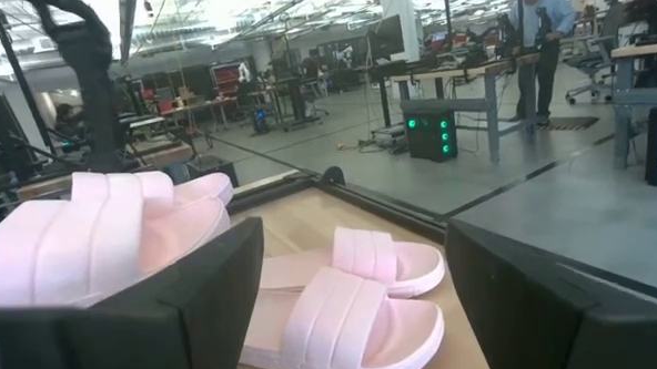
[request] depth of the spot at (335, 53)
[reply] 500.5 cm
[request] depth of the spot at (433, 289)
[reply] 40.3 cm
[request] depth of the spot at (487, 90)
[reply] 332.7 cm
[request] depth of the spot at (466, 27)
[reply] 370.6 cm
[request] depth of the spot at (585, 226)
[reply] 208.4 cm
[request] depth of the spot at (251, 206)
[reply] 79.5 cm
